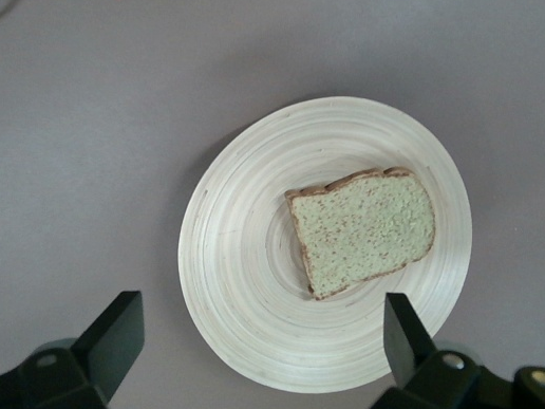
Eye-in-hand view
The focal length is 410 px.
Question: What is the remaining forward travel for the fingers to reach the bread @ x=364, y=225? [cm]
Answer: 25.2 cm

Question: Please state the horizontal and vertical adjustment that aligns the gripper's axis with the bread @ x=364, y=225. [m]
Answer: 0.086 m to the right and 0.025 m down

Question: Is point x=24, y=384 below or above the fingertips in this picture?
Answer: Below

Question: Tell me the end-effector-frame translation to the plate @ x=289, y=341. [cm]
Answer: 1.0 cm to the right, 15.1 cm down and 25.5 cm forward

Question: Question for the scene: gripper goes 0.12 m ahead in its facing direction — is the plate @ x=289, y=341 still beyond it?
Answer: Yes

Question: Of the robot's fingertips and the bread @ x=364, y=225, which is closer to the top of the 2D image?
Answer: The bread @ x=364, y=225

